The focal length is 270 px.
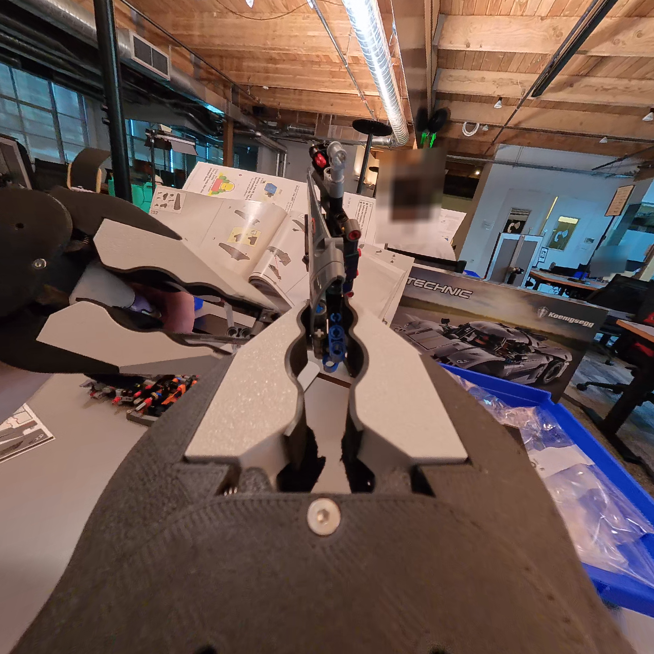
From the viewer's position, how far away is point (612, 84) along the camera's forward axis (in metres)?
3.839

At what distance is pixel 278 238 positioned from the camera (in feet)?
1.550

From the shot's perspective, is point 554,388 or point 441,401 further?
point 554,388

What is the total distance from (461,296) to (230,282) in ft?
1.543

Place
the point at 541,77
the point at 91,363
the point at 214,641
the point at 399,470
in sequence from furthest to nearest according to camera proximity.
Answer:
the point at 541,77 > the point at 91,363 > the point at 399,470 > the point at 214,641

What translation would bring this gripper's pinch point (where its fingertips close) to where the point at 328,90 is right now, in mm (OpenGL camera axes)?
(27, 4298, -4842)

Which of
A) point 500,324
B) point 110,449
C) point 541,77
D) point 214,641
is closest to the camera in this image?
point 214,641

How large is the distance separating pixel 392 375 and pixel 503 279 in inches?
58.02

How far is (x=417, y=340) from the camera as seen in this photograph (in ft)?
1.810

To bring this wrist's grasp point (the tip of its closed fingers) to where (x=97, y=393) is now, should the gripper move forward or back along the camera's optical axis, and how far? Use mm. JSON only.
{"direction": "forward", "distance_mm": 273}

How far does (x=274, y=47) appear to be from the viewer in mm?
3996

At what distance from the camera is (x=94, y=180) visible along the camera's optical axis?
8.042ft

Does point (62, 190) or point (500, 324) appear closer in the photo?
point (62, 190)

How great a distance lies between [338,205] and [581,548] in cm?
44.6

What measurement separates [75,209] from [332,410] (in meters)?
0.442

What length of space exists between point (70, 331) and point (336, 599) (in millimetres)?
160

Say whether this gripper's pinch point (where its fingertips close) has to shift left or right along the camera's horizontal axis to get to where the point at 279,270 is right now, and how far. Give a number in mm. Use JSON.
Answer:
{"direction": "left", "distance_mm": 75}

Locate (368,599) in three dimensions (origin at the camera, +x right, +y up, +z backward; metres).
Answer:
(0.006, -0.040, -0.040)

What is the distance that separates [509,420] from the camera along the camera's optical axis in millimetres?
480

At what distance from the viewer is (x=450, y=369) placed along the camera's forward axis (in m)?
0.521

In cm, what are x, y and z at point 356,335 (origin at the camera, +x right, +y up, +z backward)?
(1.1, -0.3, -10.3)

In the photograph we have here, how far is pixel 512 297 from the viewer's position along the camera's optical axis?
0.483 m

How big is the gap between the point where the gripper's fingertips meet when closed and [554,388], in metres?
0.555

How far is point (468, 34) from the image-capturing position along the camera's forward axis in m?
3.280

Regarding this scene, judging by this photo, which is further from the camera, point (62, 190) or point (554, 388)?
point (554, 388)

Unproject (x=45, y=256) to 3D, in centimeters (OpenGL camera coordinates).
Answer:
(-13.8, 3.5, -13.5)

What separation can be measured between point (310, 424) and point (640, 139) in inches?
293.25
